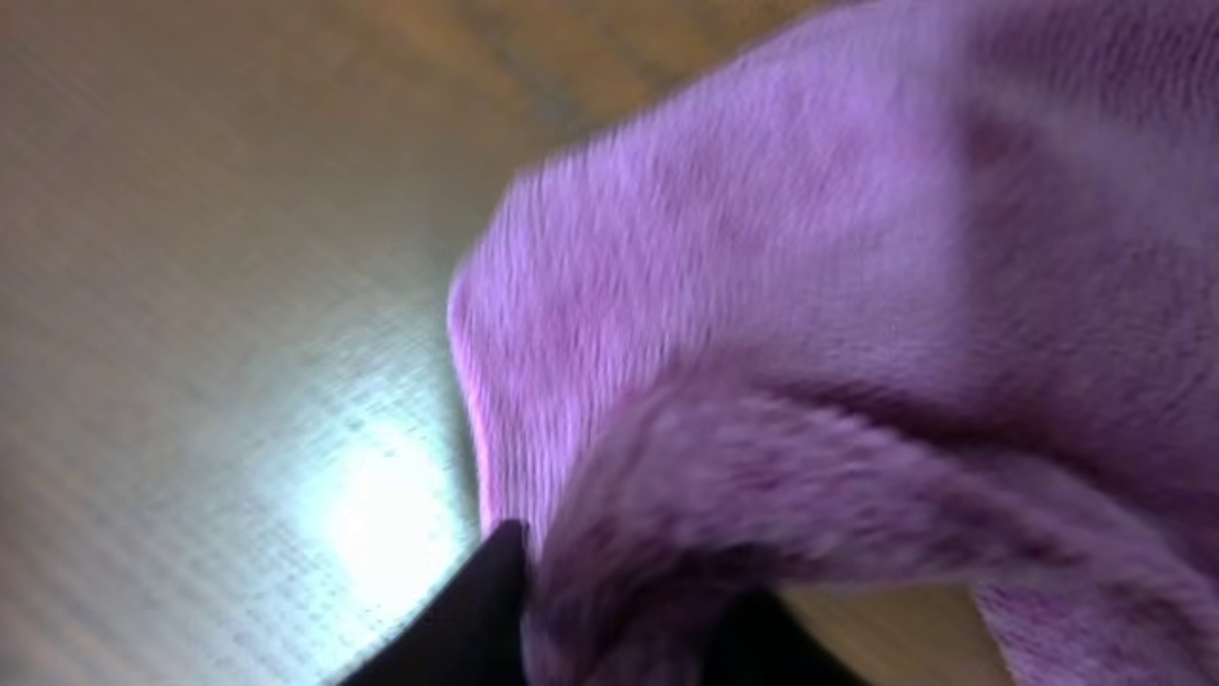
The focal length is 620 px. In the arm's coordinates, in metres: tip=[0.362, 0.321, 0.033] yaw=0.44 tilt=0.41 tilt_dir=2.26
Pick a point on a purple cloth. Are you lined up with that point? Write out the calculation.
Purple cloth: pixel (835, 305)
Spot straight below the gripper: (602, 567)
Error right in the picture ≈ 0.040 m
Error up in the picture ≈ 0.041 m
Picture right, in the arm's axes = (cos(yaw), sin(yaw)) = (cos(0.44), sin(0.44)) = (0.905, 0.426)
Picture up, in the arm's axes = (-sin(yaw), cos(yaw)) = (-0.426, 0.905)
Move = error right × picture right + error up × picture up = 0.040 × (0.905, 0.426) + 0.041 × (-0.426, 0.905) = (0.019, 0.054) m
Goal = tip + move = (0.362, 0.321) + (0.019, 0.054) = (0.381, 0.375) m
Length of the move = √(0.019² + 0.054²) = 0.057 m
Lined up (within 0.02 m)? 0.057 ≥ 0.02, so no
